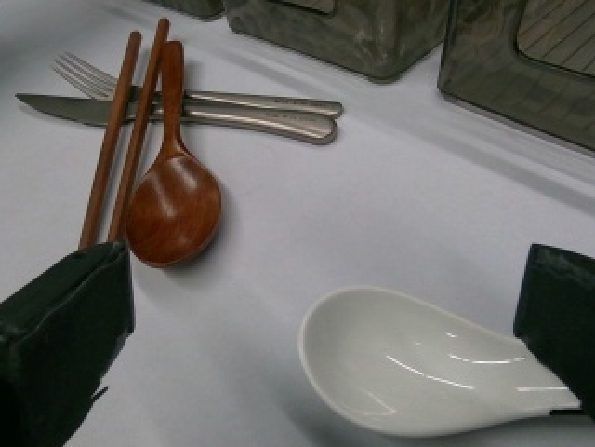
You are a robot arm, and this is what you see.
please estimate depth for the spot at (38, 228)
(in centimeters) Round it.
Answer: The spot at (38, 228) sits about 19 cm away.
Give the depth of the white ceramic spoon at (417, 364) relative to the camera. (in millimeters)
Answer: Roughly 120 mm.
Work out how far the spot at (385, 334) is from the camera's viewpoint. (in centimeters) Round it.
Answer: Its depth is about 12 cm.
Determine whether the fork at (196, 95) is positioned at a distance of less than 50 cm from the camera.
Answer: Yes
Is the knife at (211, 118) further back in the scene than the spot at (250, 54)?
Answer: No
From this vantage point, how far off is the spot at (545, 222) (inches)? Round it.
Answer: Close to 6 in.
